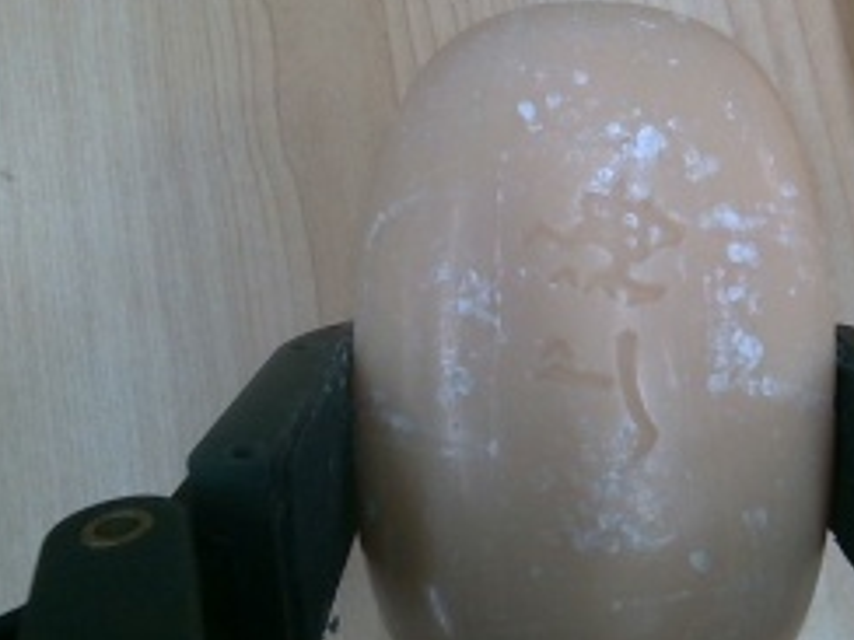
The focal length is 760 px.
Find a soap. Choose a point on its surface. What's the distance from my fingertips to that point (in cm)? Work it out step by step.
Where the fingertips would meet: at (587, 383), depth ~ 11.2 cm
Soap: at (593, 323), depth ~ 7.4 cm
Ahead = object depth - fingertip depth = 7.4 - 11.2 = -3.8 cm
Right of the fingertips ~ -0.2 cm
Down from the fingertips ~ -0.8 cm
Total distance = sqrt(ahead**2 + right**2 + down**2) = sqrt((-3.8)**2 + (-0.2)**2 + (-0.8)**2) = 3.9 cm
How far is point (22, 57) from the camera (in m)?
0.143
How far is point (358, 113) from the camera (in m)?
0.141
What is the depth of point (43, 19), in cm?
14.4
